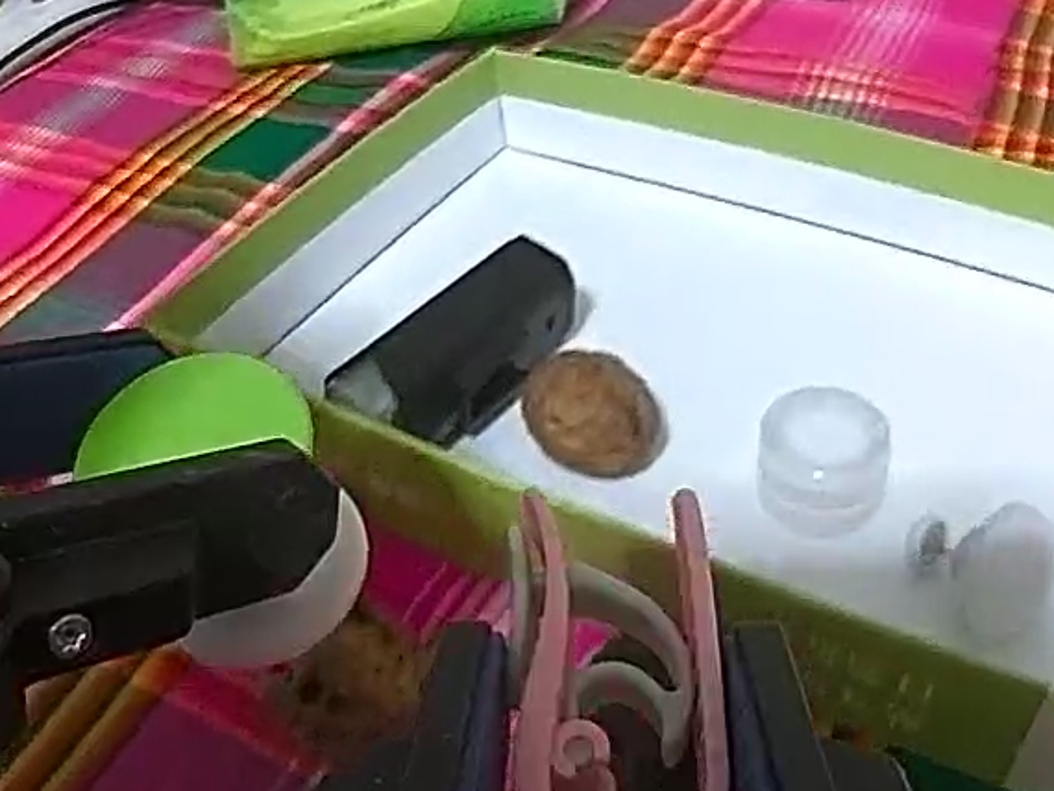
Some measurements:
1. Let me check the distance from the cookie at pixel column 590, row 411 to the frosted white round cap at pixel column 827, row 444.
about 1.9 inches
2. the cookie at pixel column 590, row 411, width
about 1.0 inches
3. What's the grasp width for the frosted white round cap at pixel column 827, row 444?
about 1.0 inches
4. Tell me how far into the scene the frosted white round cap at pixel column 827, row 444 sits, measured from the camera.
about 8.9 inches
